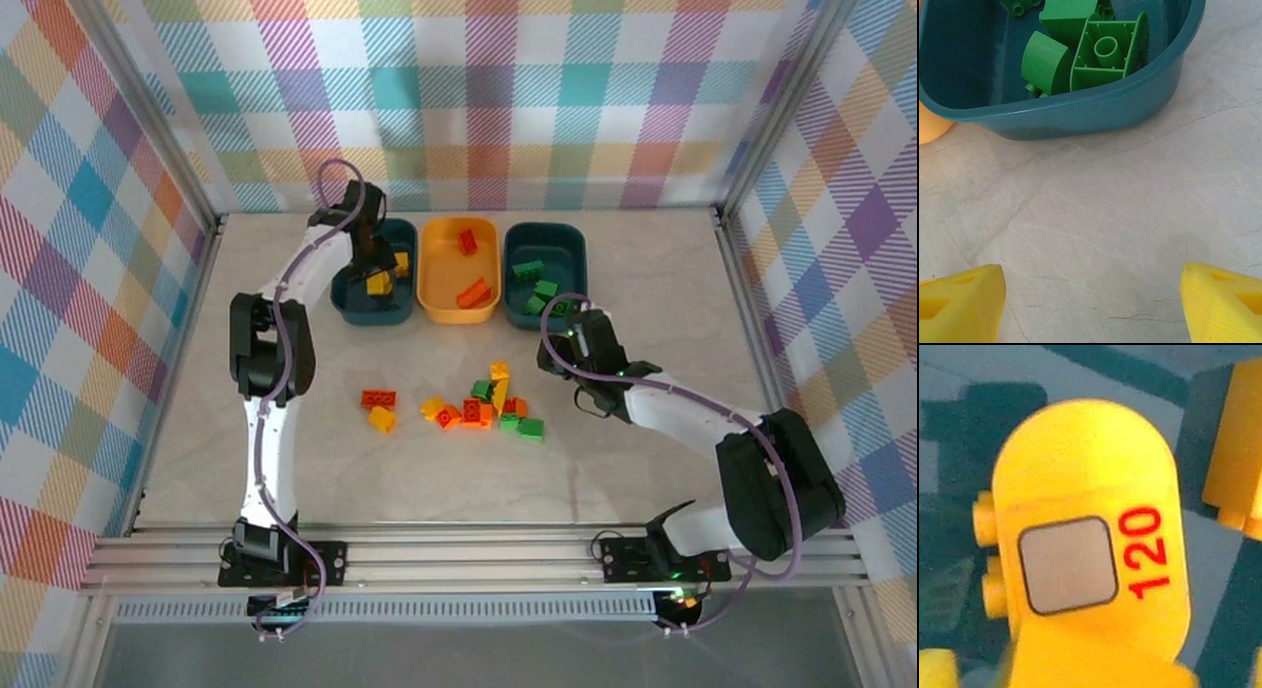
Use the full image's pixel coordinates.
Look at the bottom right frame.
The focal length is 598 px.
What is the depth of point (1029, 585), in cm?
11.7
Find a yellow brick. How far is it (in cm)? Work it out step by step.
Location: (1086, 544)
Endpoints: (984, 544), (1180, 523)
Span in the image = sqrt((1180 - 984)^2 + (544 - 523)^2) = 197 px
Actual span: about 4.1 cm
Depth = focal length * actual span / span in the image = 598 * 4.1 / 197 = 12.4 cm
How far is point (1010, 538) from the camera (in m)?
0.117
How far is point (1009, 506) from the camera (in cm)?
11.7
